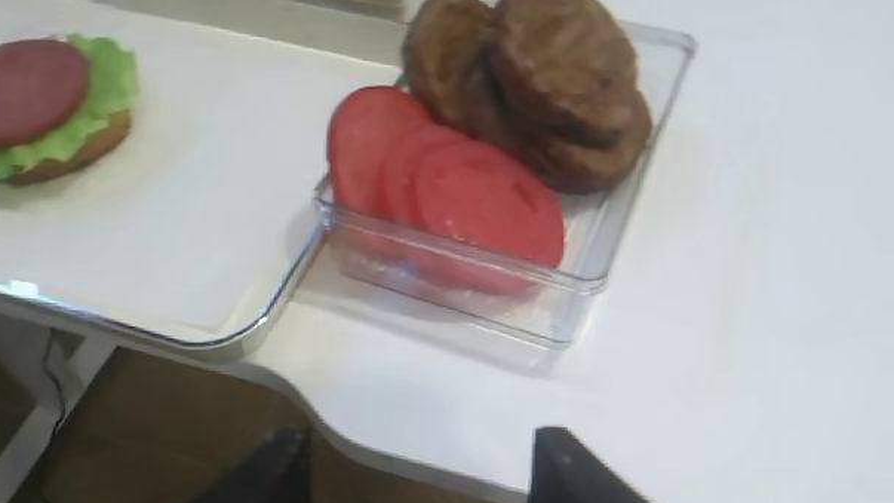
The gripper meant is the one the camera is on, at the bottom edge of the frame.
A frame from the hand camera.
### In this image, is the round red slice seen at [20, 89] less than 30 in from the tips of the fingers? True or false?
True

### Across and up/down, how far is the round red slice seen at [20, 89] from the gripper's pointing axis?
Left: 8.5 in, up: 1.7 in

